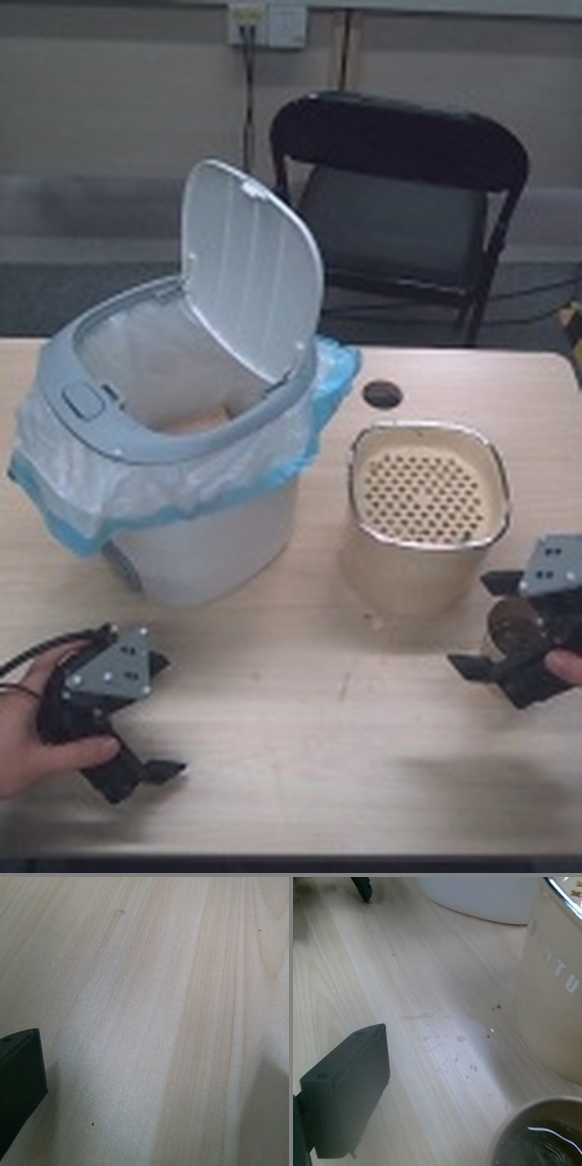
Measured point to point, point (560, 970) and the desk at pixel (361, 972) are 0.193 m apart.
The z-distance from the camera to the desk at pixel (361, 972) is 0.266 m.
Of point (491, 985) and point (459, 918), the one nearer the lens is point (491, 985).
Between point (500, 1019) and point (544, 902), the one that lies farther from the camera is point (500, 1019).
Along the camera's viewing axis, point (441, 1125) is 0.190 m out.
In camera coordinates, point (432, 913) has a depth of 0.305 m.
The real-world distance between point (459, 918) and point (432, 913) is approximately 0.033 m.
